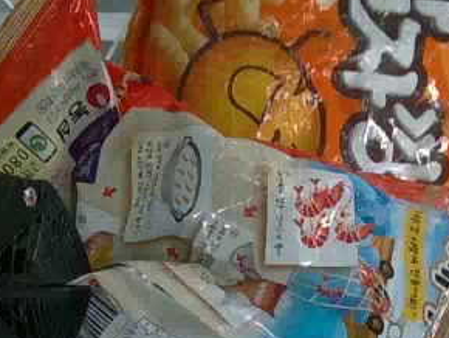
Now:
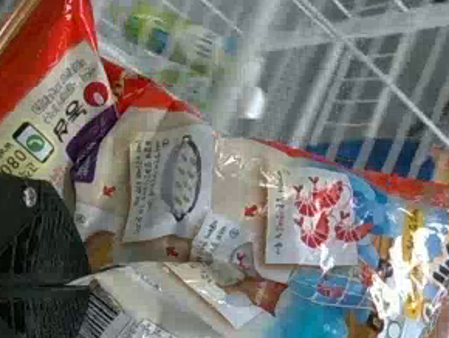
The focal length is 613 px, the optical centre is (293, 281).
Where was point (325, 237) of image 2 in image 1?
moved
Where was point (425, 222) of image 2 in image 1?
moved
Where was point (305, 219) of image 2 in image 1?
moved
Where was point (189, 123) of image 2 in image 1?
moved
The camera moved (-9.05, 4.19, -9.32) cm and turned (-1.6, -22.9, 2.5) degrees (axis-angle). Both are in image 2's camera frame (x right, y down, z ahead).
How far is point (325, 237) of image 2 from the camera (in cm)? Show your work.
Same point in image 1: it moved, so can't triangulate
Estimated depth ≈ 18.1 cm
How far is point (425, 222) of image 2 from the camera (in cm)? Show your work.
Same point in image 1: it moved, so can't triangulate
Estimated depth ≈ 20.4 cm
